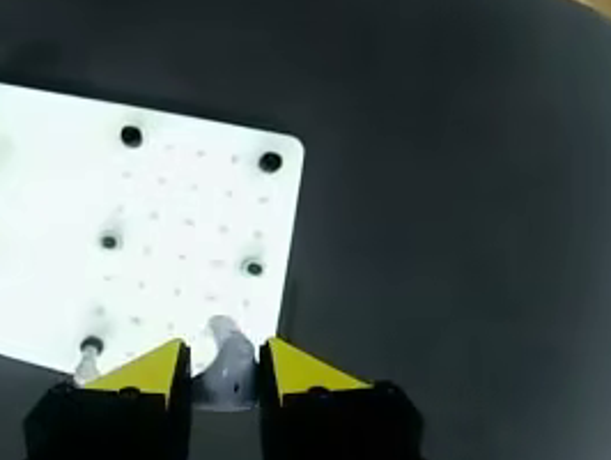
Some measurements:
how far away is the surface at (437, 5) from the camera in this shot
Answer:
33.0 cm
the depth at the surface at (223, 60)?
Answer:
28.6 cm
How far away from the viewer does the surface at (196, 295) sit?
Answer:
26.8 cm
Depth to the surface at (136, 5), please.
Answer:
27.4 cm
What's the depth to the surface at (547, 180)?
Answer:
34.5 cm
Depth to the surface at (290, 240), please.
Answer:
28.9 cm
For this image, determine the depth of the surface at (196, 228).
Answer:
27.0 cm
